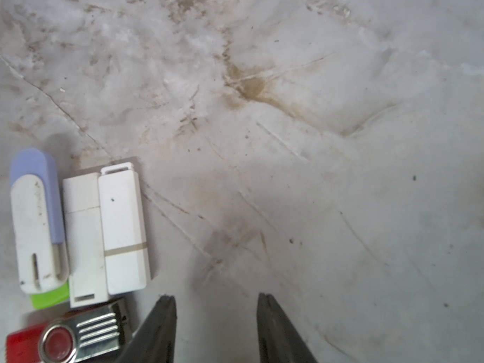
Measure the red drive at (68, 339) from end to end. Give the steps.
True size ≈ 5.4 cm
Edge pixels: (6, 361), (126, 320)
Size in pixels = √((126 - 6)² + (361 - 320)²) = 127 px
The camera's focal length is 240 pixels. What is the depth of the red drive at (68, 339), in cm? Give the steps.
Distance = focal length · true size / size in pixels = 240 · 5.4 / 127 = 10.2 cm
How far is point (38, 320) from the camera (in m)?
0.115
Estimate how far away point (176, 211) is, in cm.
11.8
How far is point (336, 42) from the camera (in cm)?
12.5
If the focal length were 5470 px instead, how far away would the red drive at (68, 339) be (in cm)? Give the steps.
Distance = focal length · true size / size in pixels = 5470 · 5.4 / 127 = 232.6 cm
